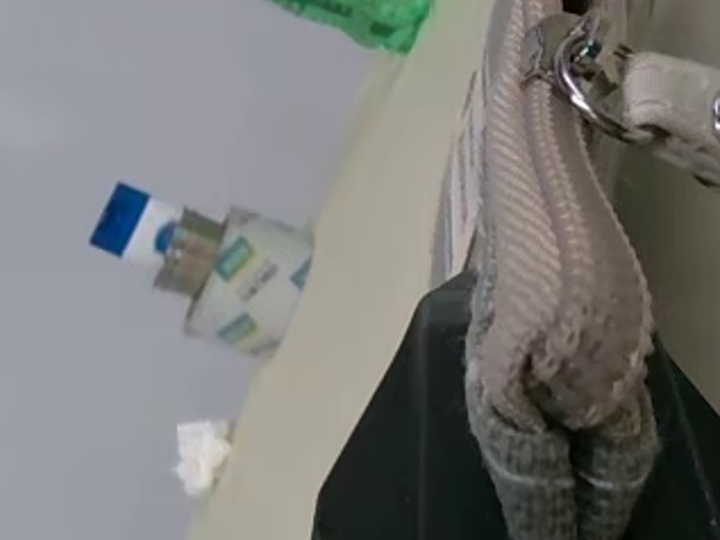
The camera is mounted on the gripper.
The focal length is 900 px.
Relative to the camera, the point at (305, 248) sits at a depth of five hundred seventy-three millimetres.
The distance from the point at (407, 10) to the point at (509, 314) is four hundred seventy-six millimetres.
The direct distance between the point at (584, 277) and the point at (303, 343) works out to four hundred forty-nine millimetres.
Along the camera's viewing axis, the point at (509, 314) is sixty millimetres out.
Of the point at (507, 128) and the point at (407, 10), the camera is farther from the point at (407, 10).
